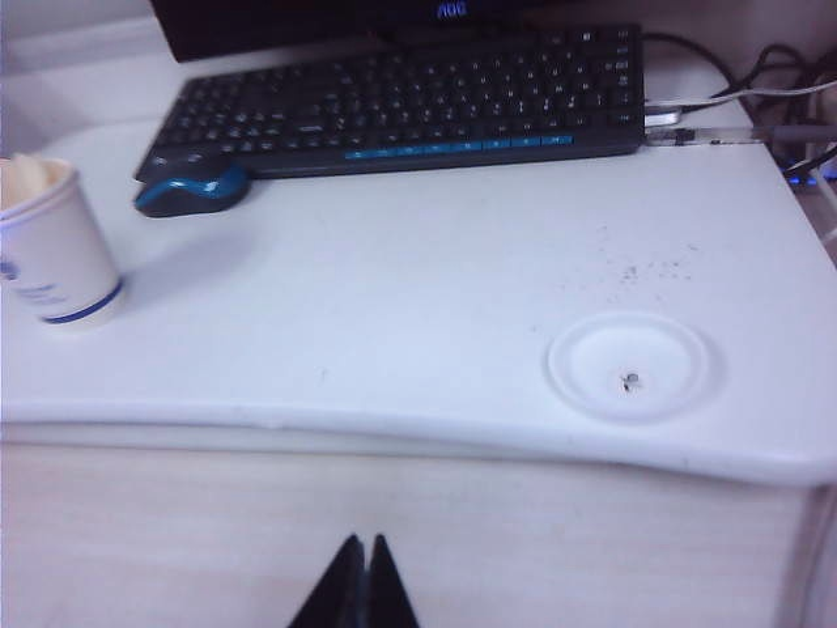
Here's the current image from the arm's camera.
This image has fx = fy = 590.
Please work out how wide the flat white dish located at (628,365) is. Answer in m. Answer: Best guess: 0.078 m.
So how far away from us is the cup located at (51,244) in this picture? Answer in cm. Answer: About 34.1 cm.
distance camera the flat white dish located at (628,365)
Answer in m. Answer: Roughly 0.276 m from the viewpoint.
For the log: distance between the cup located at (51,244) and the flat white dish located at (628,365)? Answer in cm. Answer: Approximately 32.0 cm.
